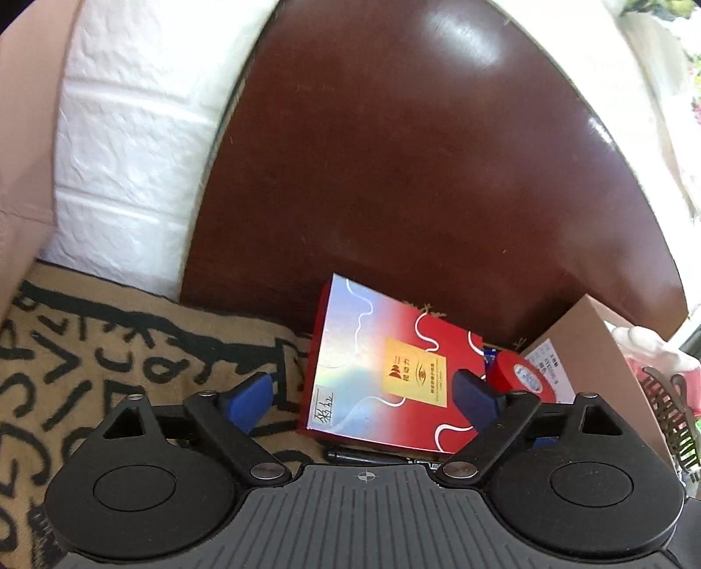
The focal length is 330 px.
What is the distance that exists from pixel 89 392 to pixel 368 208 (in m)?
0.19

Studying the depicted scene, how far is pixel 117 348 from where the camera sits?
139mm

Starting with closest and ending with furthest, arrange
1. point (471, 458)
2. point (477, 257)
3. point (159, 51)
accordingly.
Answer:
point (471, 458)
point (159, 51)
point (477, 257)

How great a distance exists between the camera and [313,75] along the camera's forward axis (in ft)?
0.43

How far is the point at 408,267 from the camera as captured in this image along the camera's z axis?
226mm

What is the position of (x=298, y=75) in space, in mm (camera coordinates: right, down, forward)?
(-32, -108, 130)

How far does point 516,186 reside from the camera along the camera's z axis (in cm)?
19.3

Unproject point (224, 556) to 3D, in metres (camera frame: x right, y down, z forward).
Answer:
(-0.021, 0.039, 0.034)

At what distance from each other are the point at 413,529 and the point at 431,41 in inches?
7.42

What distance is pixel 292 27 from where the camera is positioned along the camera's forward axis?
4.42 inches

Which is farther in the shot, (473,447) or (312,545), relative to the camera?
(473,447)

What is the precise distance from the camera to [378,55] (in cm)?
12.9

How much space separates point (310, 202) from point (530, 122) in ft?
0.47

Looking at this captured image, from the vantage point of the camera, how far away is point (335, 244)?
20.3cm

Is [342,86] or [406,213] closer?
[342,86]

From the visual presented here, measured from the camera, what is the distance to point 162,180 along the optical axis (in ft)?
0.52

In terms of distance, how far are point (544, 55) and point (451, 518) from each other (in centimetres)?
22.2

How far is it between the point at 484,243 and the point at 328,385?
5.73 inches

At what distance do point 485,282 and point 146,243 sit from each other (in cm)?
25.4

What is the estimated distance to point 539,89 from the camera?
147 millimetres

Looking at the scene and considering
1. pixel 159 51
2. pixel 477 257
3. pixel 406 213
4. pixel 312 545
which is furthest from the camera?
pixel 477 257

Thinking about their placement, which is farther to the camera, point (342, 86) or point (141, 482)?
point (342, 86)

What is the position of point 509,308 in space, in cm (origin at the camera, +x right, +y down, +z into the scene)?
(13.3, 1.0, 27.9)
